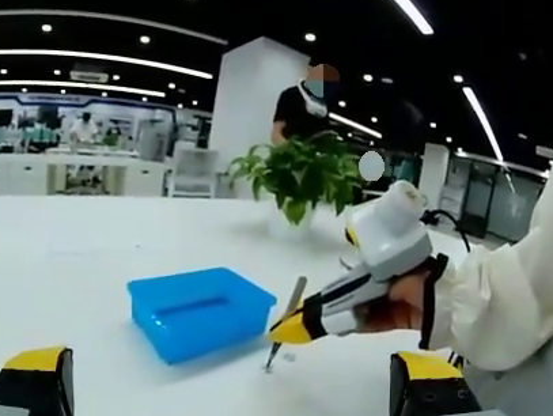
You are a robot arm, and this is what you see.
Seen from the camera, the spot at x=165, y=169 lies further off than the spot at x=397, y=397 by about 8.4 ft.
In camera coordinates, the spot at x=3, y=242 has a depth of 1.3 ft.
The image puts the spot at x=165, y=25 at a depth of 9.8 ft.
The distance from the camera to the spot at x=40, y=133 is 12.1 ft.
From the lens, the spot at x=425, y=23 is about 6.7 ft away.
